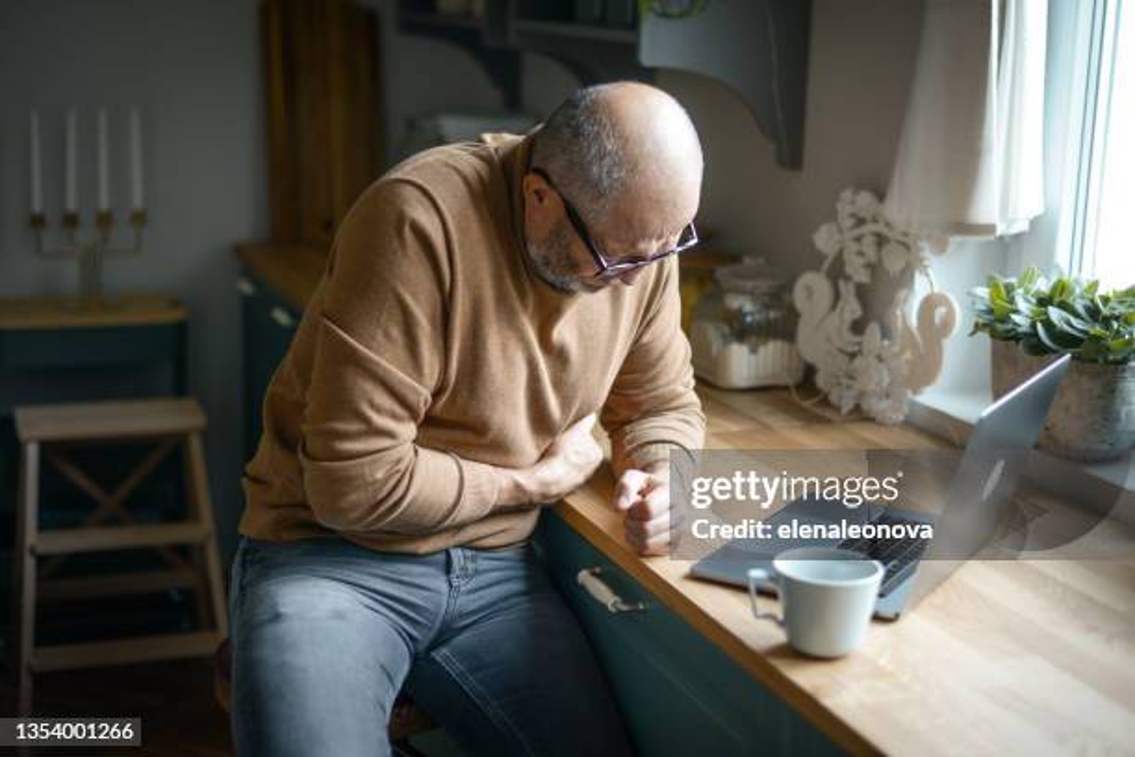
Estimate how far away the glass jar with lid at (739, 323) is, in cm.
214.6
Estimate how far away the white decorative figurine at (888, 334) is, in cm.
199.6
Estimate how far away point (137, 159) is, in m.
3.273
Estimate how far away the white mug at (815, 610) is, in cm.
121.0
